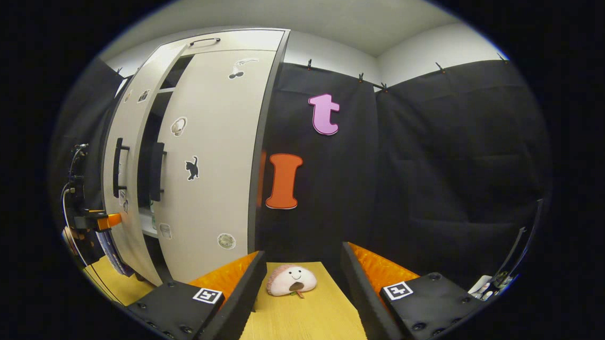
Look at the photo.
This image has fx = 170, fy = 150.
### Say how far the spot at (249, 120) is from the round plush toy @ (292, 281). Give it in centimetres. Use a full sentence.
The spot at (249, 120) and the round plush toy @ (292, 281) sit about 67.2 cm from each other.

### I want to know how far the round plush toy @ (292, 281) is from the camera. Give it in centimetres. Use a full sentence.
The round plush toy @ (292, 281) appears at a camera distance of 54.4 cm.

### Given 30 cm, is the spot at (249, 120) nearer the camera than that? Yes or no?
no

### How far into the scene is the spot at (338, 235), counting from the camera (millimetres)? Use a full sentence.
The z-distance from the camera to the spot at (338, 235) is 911 mm.

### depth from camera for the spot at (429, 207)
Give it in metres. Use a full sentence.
Measured from the camera, the spot at (429, 207) is 0.682 m away.

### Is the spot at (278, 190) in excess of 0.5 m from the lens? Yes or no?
yes

